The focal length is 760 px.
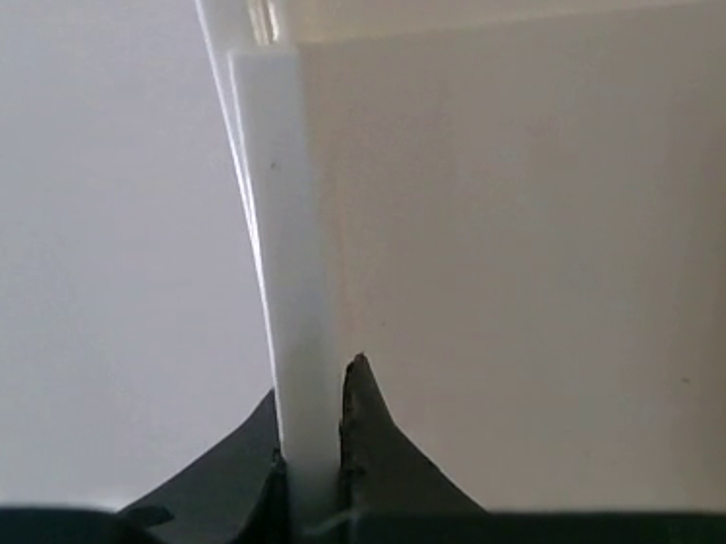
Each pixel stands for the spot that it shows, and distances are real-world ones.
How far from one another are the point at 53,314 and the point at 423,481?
0.55 m

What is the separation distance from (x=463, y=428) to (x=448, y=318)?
3.4 centimetres

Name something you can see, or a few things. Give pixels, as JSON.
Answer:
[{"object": "white tray", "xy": [295, 235]}]

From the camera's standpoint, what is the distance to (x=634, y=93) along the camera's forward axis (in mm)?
221

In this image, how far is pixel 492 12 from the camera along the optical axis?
215 millimetres

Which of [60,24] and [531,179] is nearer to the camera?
[531,179]

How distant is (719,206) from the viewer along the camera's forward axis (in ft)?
0.74

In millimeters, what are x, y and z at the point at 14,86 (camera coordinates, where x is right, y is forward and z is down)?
(-253, 550, -135)

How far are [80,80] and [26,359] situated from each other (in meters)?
0.22

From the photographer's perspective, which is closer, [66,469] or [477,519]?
[477,519]

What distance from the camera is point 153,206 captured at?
55.7 cm

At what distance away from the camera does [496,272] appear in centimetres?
22.7

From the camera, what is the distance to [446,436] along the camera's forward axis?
0.750 ft

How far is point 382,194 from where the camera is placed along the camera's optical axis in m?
0.22

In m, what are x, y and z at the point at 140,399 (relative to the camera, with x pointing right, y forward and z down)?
(-0.173, 0.589, 0.099)

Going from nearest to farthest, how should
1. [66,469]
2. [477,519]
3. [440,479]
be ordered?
[477,519]
[440,479]
[66,469]

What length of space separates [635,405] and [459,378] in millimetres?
57

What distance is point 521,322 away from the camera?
22.9 centimetres
